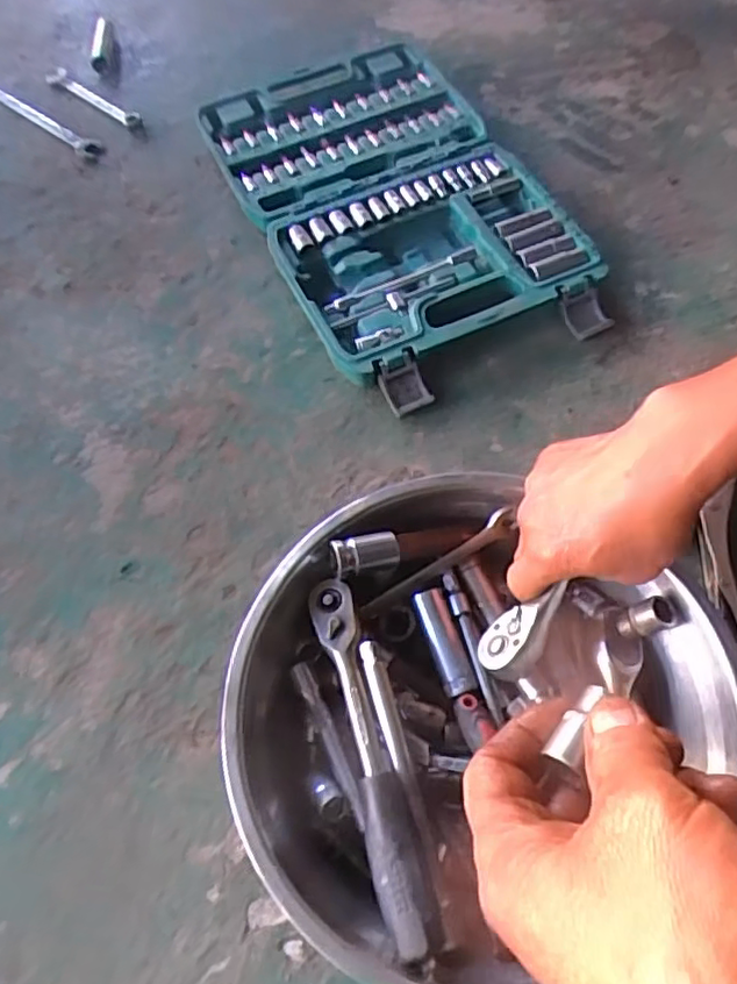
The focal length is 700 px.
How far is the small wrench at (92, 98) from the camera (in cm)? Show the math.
Edge pixels: (48, 74), (143, 127)
Real size parallel to the image plane ~ 11.3 cm
Size in pixels = sqrt((143 - 48)**2 + (127 - 74)**2) = 109 px
Distance = focal length * real size / size in pixels = 700 * 11.3 / 109 = 72.6 cm
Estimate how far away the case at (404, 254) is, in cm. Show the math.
Edge pixels: (251, 88), (433, 402)
Real size parallel to the image plane ~ 33.1 cm
Size in pixels = sqrt((433 - 251)**2 + (402 - 88)**2) = 363 px
Distance = focal length * real size / size in pixels = 700 * 33.1 / 363 = 63.8 cm
